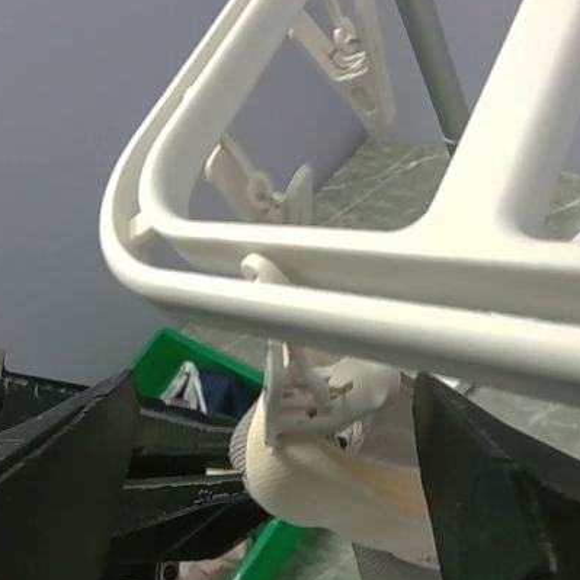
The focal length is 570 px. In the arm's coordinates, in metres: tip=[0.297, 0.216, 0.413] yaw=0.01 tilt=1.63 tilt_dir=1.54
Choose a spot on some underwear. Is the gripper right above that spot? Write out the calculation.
Underwear: at (340, 481)
Spot straight below the gripper: below the image
Error right in the image ≈ 0.007 m
Error up in the image ≈ -0.018 m, after correcting for the viewing angle (in raw pixels, the point is above the landing spot)
Image right, in the arm's axes = (cos(yaw), sin(yaw)) = (cos(0.01), sin(0.01)) = (1.000, 0.010)
Image up, in the arm's axes = (-sin(yaw), cos(yaw)) = (-0.010, 1.000)
Move = error right · image right + error up · image up = 0.007 · (1.000, 0.010) + (-0.018) · (-0.010, 1.000) = (0.007, -0.018) m
Goal = tip + move = (0.297, 0.216) + (0.007, -0.018) = (0.304, 0.198) m
Distance to move = √(0.007² + (-0.018)²) = 0.019 m
Lined up (within 0.02 m)? 0.019 < 0.02, so yes
